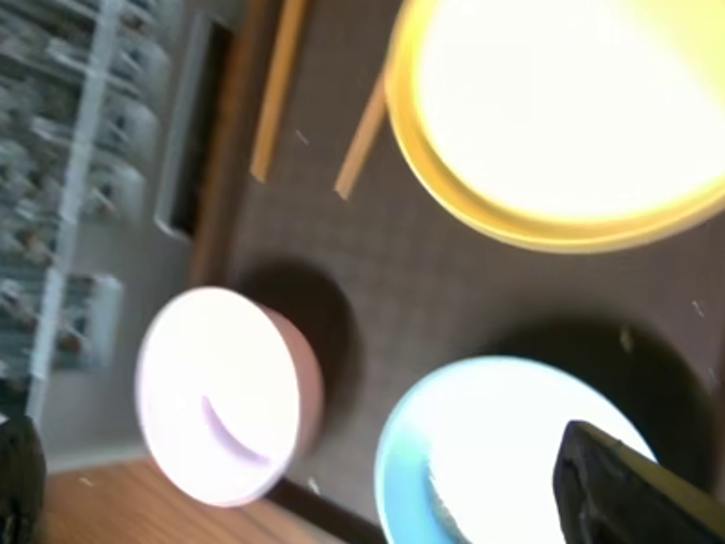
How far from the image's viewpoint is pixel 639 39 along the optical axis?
0.927 ft

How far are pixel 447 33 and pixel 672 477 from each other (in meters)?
0.289

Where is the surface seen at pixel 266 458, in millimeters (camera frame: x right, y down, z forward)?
(-60, 115, 365)

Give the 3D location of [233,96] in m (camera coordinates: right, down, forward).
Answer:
(-0.090, -0.123, 0.403)

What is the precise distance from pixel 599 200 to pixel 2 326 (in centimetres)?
46.3

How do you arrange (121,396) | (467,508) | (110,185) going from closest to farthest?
(467,508)
(110,185)
(121,396)

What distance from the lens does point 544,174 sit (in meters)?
0.300

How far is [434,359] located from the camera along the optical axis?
12.78 inches

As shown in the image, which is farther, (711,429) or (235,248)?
(235,248)

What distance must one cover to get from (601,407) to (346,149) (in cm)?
19.6

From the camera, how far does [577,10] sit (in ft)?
0.971

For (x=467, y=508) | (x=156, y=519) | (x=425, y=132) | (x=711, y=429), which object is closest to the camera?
(x=711, y=429)

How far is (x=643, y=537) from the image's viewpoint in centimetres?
7.8

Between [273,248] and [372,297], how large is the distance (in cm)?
7.8

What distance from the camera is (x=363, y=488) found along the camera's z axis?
1.111 ft

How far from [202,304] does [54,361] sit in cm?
9.5

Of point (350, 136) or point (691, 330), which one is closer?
point (691, 330)

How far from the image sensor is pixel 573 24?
0.297 m

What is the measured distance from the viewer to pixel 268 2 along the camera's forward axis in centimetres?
39.4

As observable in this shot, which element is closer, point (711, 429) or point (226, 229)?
point (711, 429)

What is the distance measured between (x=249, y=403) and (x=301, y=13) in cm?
25.4

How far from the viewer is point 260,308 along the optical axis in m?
0.330

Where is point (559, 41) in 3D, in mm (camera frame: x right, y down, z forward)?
(96, -113, 300)
